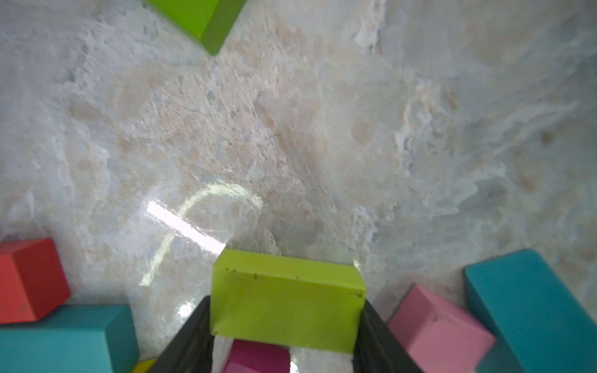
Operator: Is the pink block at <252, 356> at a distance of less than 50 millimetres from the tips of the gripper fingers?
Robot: yep
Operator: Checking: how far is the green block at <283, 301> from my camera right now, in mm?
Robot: around 81 millimetres
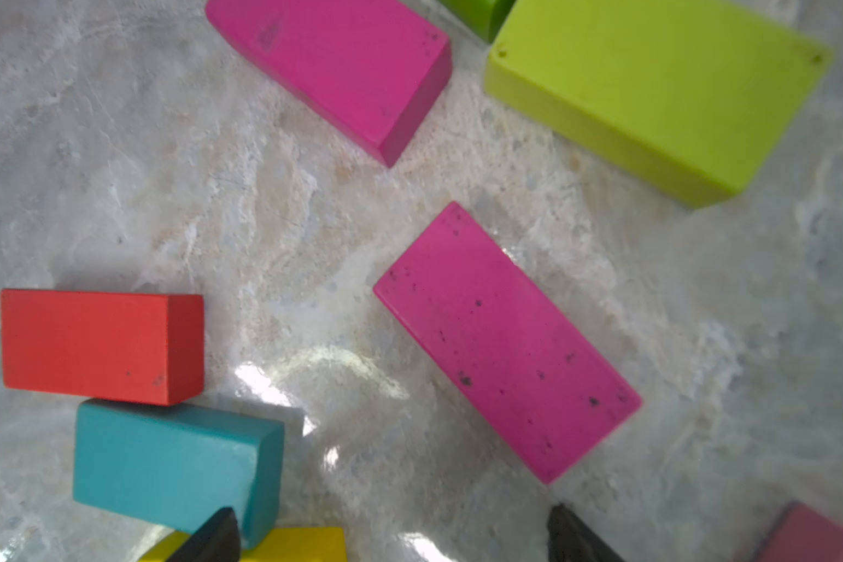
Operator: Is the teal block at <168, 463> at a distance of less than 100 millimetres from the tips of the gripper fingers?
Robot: yep
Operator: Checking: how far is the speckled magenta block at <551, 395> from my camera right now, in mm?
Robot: around 86 millimetres
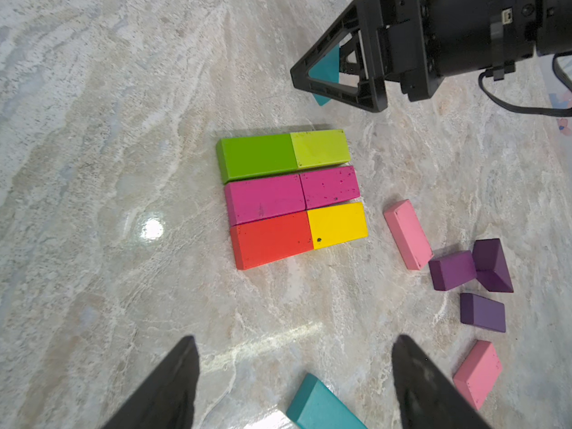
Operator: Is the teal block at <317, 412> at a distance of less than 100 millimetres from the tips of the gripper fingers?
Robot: nope
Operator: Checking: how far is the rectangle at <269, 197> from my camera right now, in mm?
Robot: around 231 millimetres
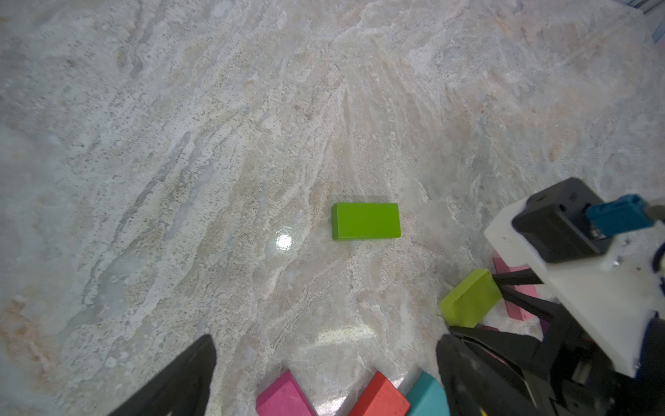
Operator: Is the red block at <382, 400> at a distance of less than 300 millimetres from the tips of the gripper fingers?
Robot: yep
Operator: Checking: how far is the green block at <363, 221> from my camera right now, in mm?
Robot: around 201 millimetres
